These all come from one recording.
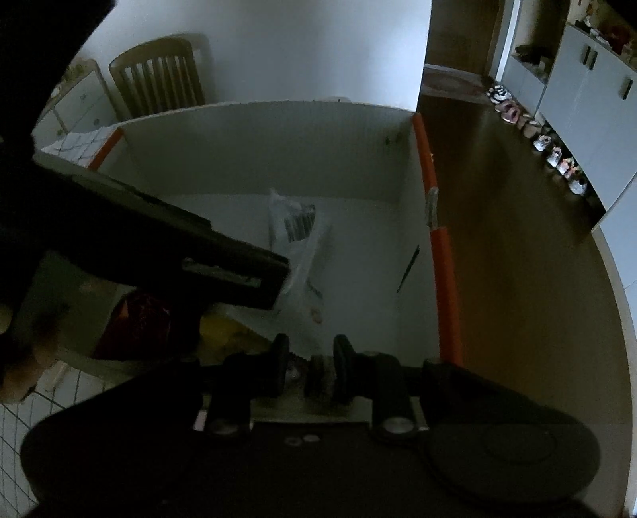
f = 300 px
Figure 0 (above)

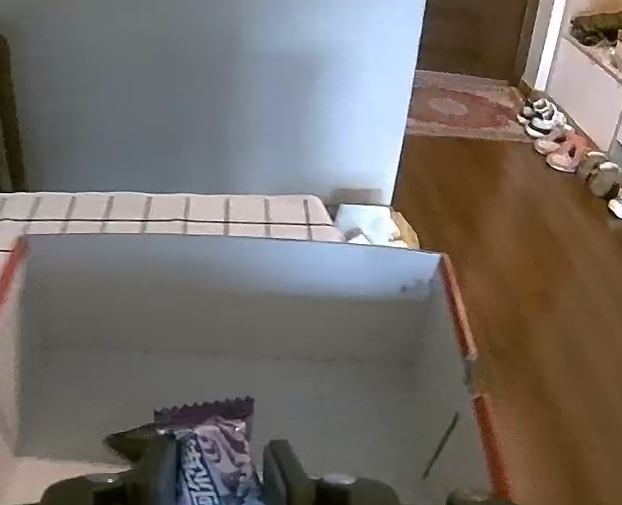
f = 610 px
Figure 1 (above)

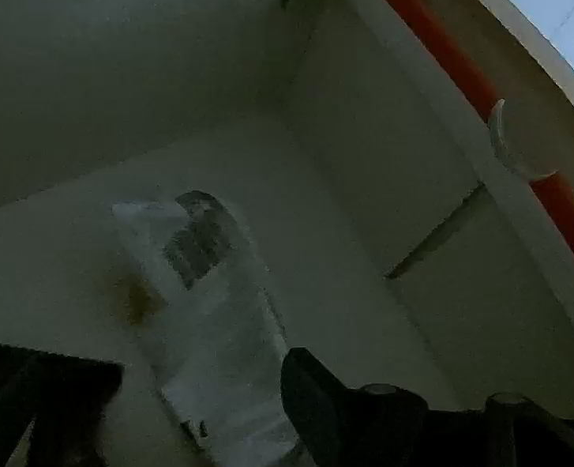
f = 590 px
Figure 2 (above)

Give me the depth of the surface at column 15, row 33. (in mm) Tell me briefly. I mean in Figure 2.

158 millimeters from the camera.

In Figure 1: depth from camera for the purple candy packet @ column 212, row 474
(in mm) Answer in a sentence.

I'd estimate 129 millimeters.

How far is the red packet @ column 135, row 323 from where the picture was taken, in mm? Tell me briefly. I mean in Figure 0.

Approximately 179 millimeters.

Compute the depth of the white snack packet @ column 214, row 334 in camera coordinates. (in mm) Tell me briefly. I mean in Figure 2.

Maybe 204 millimeters.

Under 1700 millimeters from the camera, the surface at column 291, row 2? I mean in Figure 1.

Yep.

